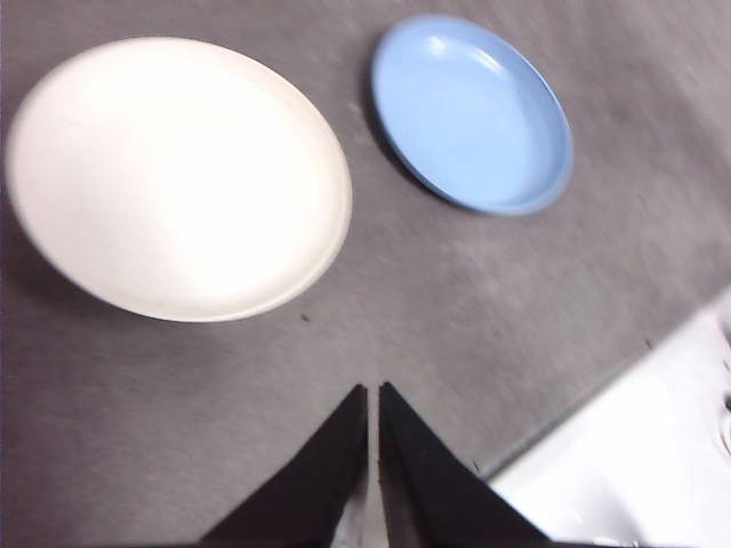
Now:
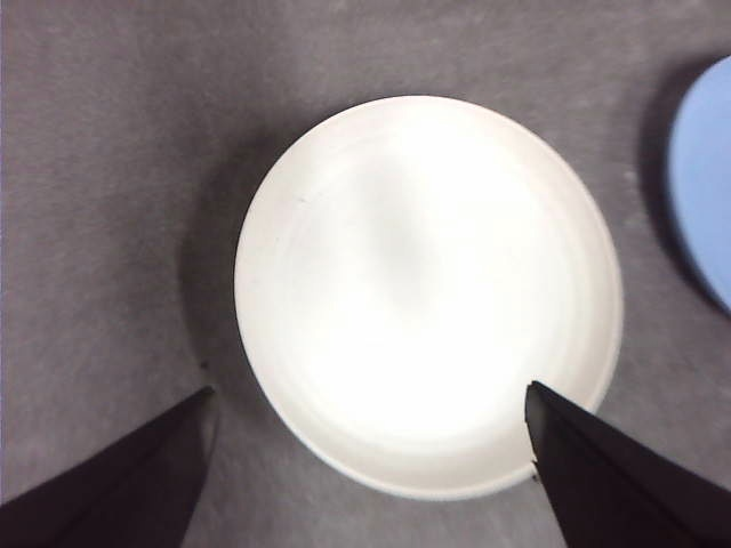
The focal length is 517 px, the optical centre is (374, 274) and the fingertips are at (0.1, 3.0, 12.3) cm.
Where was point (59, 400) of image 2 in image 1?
out of view
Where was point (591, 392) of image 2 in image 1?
[327, 249]
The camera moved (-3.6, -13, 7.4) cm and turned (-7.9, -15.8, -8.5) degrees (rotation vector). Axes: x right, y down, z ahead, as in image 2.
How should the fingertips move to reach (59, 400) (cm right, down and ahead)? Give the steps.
Same point in image 1: out of view, so can't triangulate
Estimated depth ≈ 24.8 cm
Right of the camera ≈ -14.9 cm
Down from the camera ≈ 6.0 cm
From the fingertips = (right, down, depth) - fingertips = (-14.9, 6.0, 24.8) - (0.1, 3.0, 12.3) = (-15.0, 3.0, 12.5) cm
Between the fingers? no
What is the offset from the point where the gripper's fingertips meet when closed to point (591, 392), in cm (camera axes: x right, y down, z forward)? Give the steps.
Same point in image 1: (327, 249)
Lens distortion: small
With the camera's turn undone = (327, 249) rotated by (7.9, 15.8, 8.5) degrees = (481, 179)
Shift in y = 179 - 392 = -213 px
Pixels from centre = 179 - 274 = -95 px
Depth = (focal length · move down - pixels from centre · move ahead) / shift = (517 · (-13) - (-95) · 7.4) / (-213) = (-6721 - (-703)) / (-213) = -6018 / (-213) = 28.3 cm
Right of the camera = (x - centre x) · depth / focal length = (591 - 374) · 28.3 / 517 = 11.9 cm
Down from the camera = (y - centre y) · depth / focal length = (392 - 274) · 28.3 / 517 = 6.5 cm
From the fingertips = (right, down, depth) - fingertips = (11.9, 6.5, 28.3) - (0.1, 3.0, 12.3) = (11.8, 3.5, 16.0) cm
Between the fingers? no
